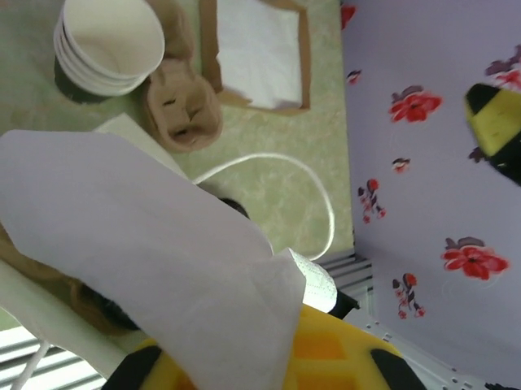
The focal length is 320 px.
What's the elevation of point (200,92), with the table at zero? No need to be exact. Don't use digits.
five centimetres
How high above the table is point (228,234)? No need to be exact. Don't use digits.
thirty-nine centimetres
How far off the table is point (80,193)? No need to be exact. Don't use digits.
thirty-eight centimetres
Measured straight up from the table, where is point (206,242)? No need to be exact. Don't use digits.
thirty-nine centimetres
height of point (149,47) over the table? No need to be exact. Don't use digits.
fifteen centimetres
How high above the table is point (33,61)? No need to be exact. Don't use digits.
zero centimetres
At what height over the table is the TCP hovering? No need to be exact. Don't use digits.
thirty-nine centimetres
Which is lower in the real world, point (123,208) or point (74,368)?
point (74,368)
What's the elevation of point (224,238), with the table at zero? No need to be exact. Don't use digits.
thirty-nine centimetres
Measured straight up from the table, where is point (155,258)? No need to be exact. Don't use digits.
thirty-nine centimetres
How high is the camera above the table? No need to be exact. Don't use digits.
forty-six centimetres
